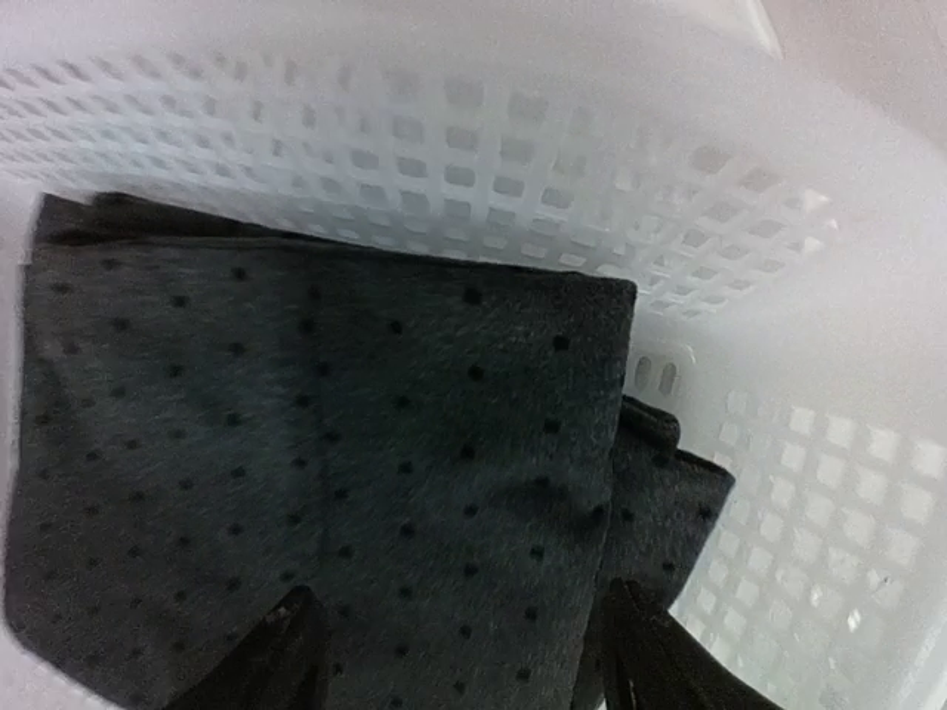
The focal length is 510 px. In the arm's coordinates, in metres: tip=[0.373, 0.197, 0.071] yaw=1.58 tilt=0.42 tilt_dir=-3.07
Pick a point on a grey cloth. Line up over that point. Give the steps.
Grey cloth: at (261, 414)
Going straight down, the gripper lands at: (470, 533)
Offset right in the picture: about -0.060 m
Offset up in the picture: about 0.035 m
Picture right, in the arm's axes = (cos(yaw), sin(yaw)) = (cos(1.58), sin(1.58)) = (-0.009, 1.000)
Picture up, in the arm's axes = (-sin(yaw), cos(yaw)) = (-1.000, -0.009)
Move = offset right * picture right + offset up * picture up = -0.060 * (-0.009, 1.000) + 0.035 * (-1.000, -0.009) = (-0.034, -0.060) m
Goal = tip + move = (0.373, 0.197) + (-0.034, -0.060) = (0.339, 0.137) m
Distance to move = sqrt((-0.034)^2 + (-0.060)^2) = 0.069 m
Lined up already (within 0.02 m)? 0.069 >= 0.02, so no
